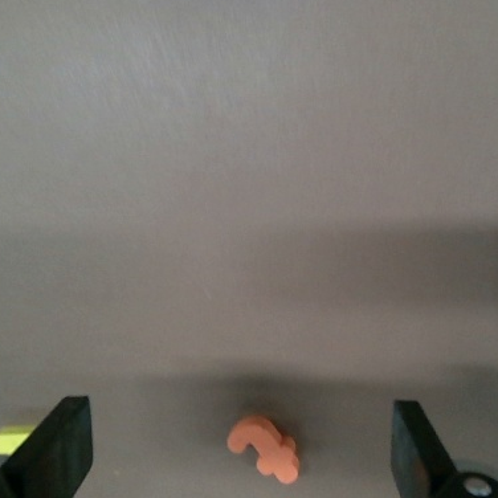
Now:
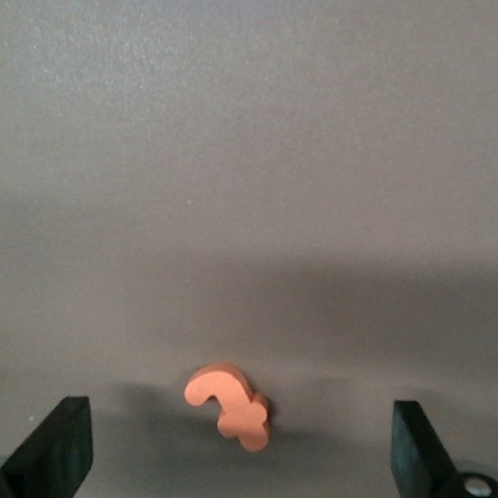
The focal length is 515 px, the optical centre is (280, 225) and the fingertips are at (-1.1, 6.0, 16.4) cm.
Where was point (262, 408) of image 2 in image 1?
[291, 450]
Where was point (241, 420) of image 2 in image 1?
[275, 461]
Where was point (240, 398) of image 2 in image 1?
[272, 444]
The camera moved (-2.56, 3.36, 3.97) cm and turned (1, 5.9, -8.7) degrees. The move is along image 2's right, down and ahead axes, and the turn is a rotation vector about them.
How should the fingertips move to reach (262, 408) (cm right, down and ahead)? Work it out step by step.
Match in image 1: (291, 450)
Lens distortion: small
Corrected for the turn = (291, 450) rotated by (-1, -5.9, 8.7) degrees = (203, 457)
Parallax in x = 203 - 262 = -59 px
Pixels from centre = 203 - 280 = -77 px
Depth = (focal length · move right - pixels from centre · move ahead) / parallax = (515 · (-2.56) - (-77) · 3.97) / (-59) = (-1318.4 - (-305.69)) / (-59) = -1012.71 / (-59) = 17.2 cm
Right of the camera = (x - centre x) · depth / focal length = (262 - 280) · 17.2 / 515 = -0.6 cm
Down from the camera = (y - centre y) · depth / focal length = (408 - 225) · 17.2 / 515 = 6.1 cm
Offset = (right, down, depth) - fingertips = (-0.6, 6.1, 17.2) - (-1.1, 6.0, 16.4) = (0.5, 0.1, 0.8) cm
Between the fingers? maybe
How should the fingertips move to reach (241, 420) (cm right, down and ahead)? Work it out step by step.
Match in image 1: (275, 461)
Lens distortion: small
Corrected for the turn = (275, 461) rotated by (-1, -5.9, 8.7) degrees = (185, 467)
Parallax in x = 185 - 241 = -56 px
Pixels from centre = 185 - 280 = -95 px
Depth = (focal length · move right - pixels from centre · move ahead) / parallax = (515 · (-2.56) - (-95) · 3.97) / (-56) = (-1318.4 - (-377.15)) / (-56) = -941.25 / (-56) = 16.8 cm
Right of the camera = (x - centre x) · depth / focal length = (241 - 280) · 16.8 / 515 = -1.3 cm
Down from the camera = (y - centre y) · depth / focal length = (420 - 225) · 16.8 / 515 = 6.4 cm
Offset = (right, down, depth) - fingertips = (-1.3, 6.4, 16.8) - (-1.1, 6.0, 16.4) = (-0.2, 0.4, 0.4) cm
Between the fingers? yes
